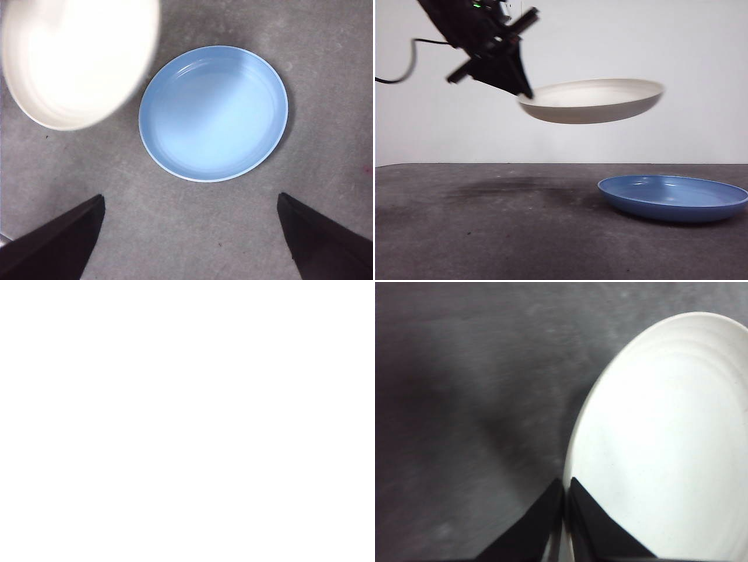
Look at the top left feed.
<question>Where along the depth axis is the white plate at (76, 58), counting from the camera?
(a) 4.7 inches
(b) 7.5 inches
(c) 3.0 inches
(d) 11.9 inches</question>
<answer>d</answer>
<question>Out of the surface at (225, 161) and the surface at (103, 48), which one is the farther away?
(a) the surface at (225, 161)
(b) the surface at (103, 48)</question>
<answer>a</answer>
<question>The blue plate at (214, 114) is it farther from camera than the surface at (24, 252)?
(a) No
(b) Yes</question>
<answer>b</answer>
